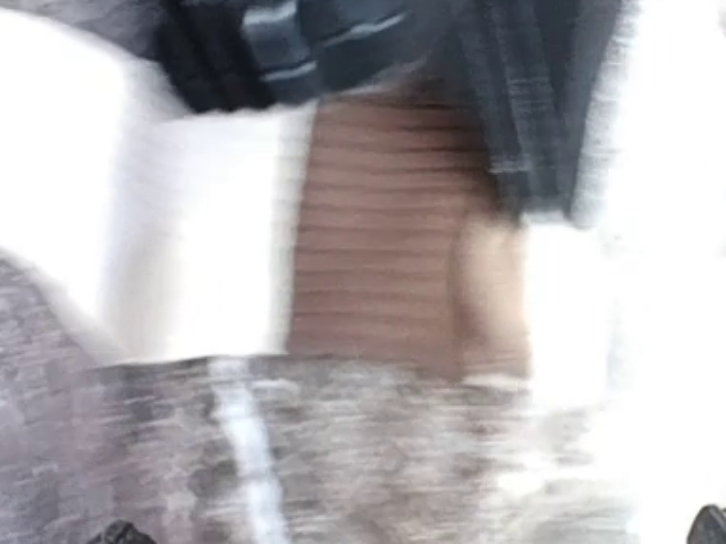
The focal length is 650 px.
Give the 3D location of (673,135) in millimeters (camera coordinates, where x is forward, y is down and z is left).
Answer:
(175, -40, -92)

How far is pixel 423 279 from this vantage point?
0.565 ft

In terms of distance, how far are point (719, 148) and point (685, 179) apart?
0.016m

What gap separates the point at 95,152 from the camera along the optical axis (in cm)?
19.6

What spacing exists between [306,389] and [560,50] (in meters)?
0.113

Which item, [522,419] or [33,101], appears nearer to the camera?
[522,419]

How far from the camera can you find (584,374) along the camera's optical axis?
17.3cm

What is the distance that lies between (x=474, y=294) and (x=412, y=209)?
0.029 metres

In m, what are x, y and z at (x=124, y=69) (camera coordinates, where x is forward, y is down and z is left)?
(0.197, -0.065, 0.079)

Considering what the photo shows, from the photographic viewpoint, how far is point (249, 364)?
0.606 feet

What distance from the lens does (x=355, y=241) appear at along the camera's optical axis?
179 millimetres

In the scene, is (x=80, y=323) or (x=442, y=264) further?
(x=80, y=323)

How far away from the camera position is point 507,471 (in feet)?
0.571

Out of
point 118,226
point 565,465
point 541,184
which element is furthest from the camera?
point 118,226

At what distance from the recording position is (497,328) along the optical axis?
0.167 m

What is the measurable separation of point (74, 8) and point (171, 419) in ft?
0.470

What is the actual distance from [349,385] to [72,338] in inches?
3.51

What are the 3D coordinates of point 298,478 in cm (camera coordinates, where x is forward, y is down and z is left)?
(18.1, 5.9, 1.9)

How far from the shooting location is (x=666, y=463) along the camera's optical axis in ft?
0.553

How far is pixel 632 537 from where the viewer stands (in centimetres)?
16.8

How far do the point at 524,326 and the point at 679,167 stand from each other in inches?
2.64

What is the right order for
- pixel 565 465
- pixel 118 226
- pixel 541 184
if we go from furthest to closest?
pixel 118 226 → pixel 565 465 → pixel 541 184
